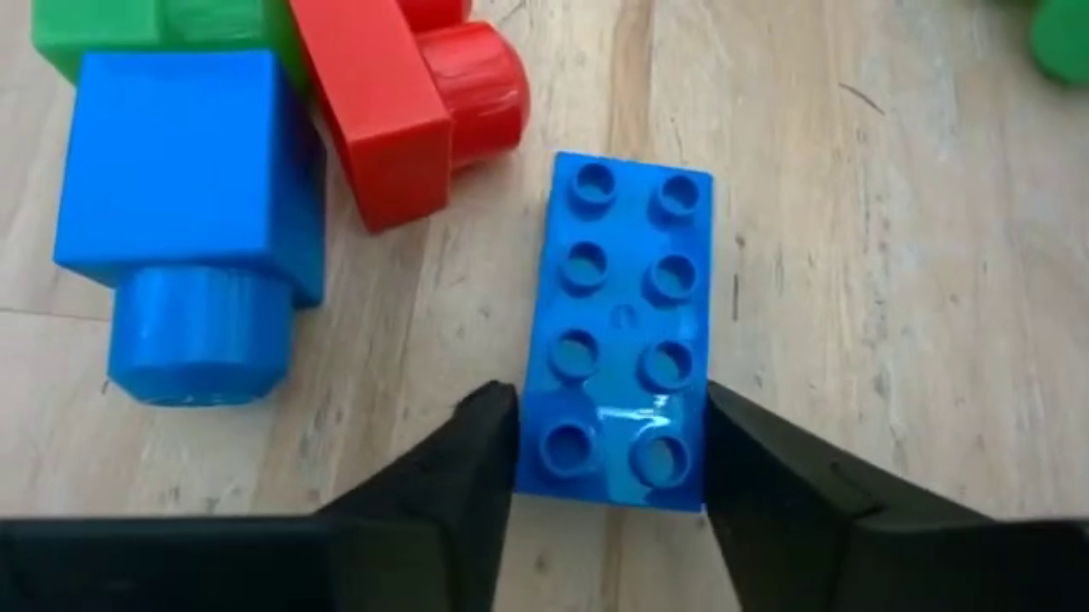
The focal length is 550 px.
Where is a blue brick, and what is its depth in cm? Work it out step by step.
Location: (621, 332)
Opposite edges: (609, 502), (632, 161)
Size in pixels = sqrt((632 - 609)^2 + (502 - 161)^2) = 342 px
Real size ≈ 6.3 cm
Depth = focal length * real size / size in pixels = 550 * 6.3 / 342 = 10.1 cm
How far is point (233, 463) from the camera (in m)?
0.10
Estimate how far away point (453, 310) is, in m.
0.12
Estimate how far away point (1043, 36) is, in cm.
14.0
